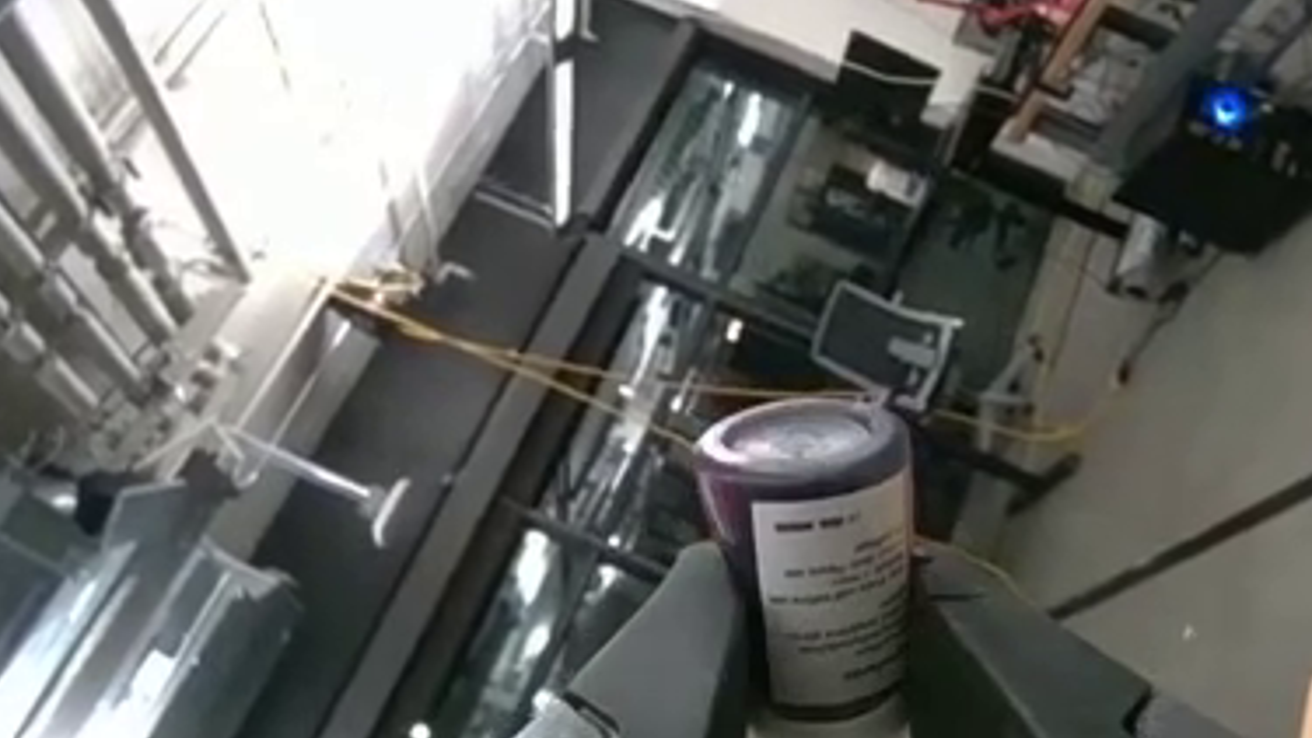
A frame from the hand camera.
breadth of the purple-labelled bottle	0.015 m
